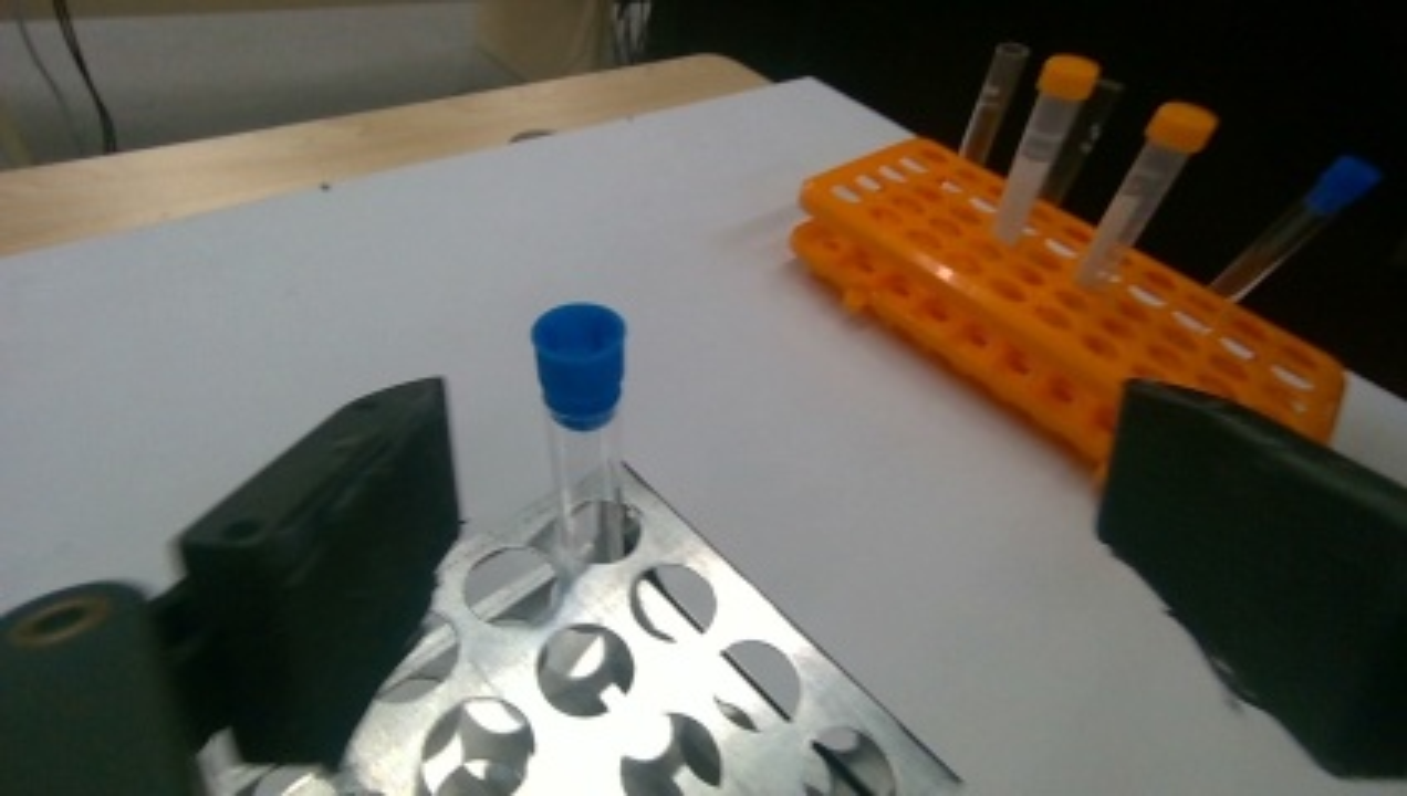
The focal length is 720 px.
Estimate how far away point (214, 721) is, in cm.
6.2
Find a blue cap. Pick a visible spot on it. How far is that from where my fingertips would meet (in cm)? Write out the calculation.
Where the fingertips would meet: pixel (767, 410), depth ≈ 11.2 cm
Blue cap: pixel (579, 330), depth ≈ 12.9 cm
Forward = object depth - fingertip depth = 12.9 - 11.2 = 1.7 cm
Right of the fingertips ≈ -3.2 cm
Down from the fingertips ≈ -1.4 cm
Straight-line distance = sqrt(forward^2 + right^2 + down^2) = sqrt(1.7^2 + (-3.2)^2 + (-1.4)^2) = 3.9 cm
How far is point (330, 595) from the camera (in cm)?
6.7
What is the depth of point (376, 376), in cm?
27.6
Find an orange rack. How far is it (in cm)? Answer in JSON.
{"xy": [983, 303], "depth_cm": 31.0}
